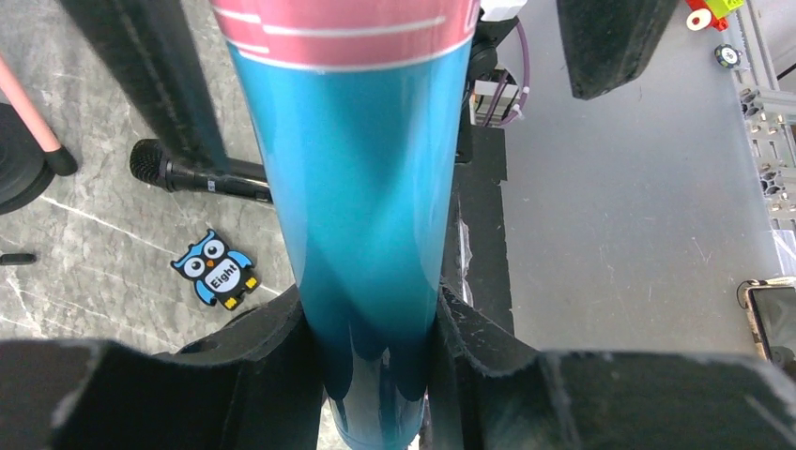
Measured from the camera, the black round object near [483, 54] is 36cm away.
